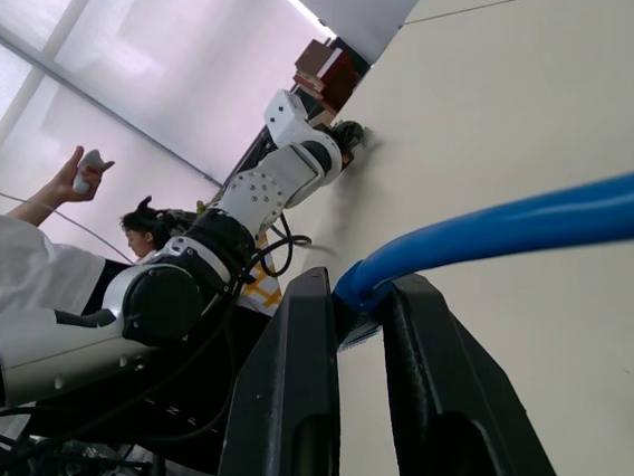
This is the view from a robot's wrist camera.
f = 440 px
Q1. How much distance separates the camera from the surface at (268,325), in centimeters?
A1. 7.6

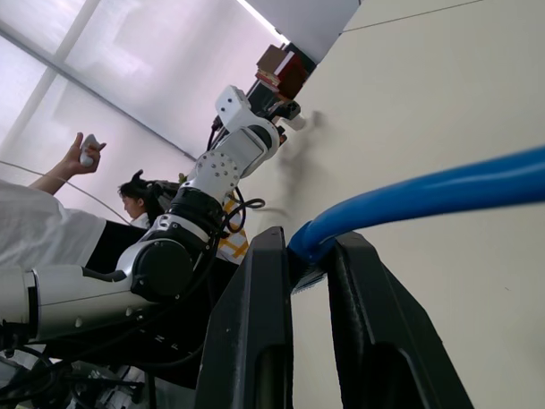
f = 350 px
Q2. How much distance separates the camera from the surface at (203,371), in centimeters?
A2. 5.8

